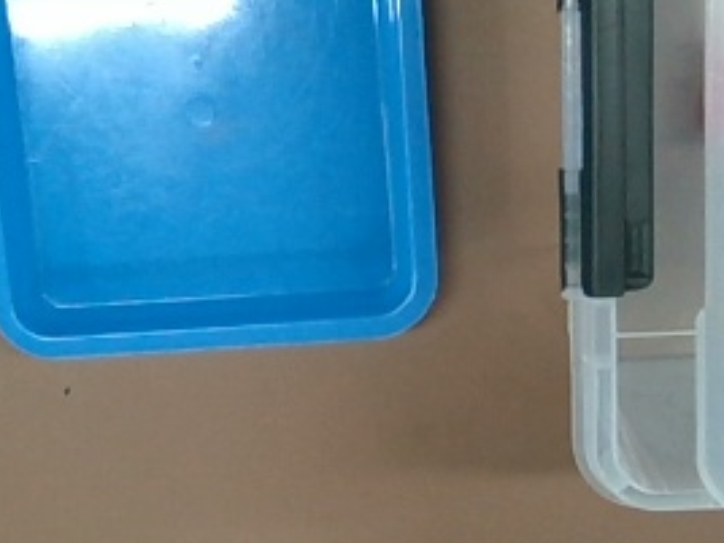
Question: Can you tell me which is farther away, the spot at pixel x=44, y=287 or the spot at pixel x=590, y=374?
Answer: The spot at pixel x=44, y=287 sits farther back.

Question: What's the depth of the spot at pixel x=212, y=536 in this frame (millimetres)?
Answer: The spot at pixel x=212, y=536 sits about 669 mm away.

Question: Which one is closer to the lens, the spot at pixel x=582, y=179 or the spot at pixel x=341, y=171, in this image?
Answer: The spot at pixel x=582, y=179, I think.

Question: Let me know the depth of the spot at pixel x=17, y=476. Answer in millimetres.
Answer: It's roughly 661 mm from the lens.

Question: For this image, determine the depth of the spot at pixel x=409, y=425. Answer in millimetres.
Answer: The spot at pixel x=409, y=425 sits about 654 mm away.

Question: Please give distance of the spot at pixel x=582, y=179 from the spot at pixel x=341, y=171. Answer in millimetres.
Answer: Roughly 199 mm in a straight line.

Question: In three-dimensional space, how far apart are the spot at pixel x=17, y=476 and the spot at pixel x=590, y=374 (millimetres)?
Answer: Somewhere around 381 mm.

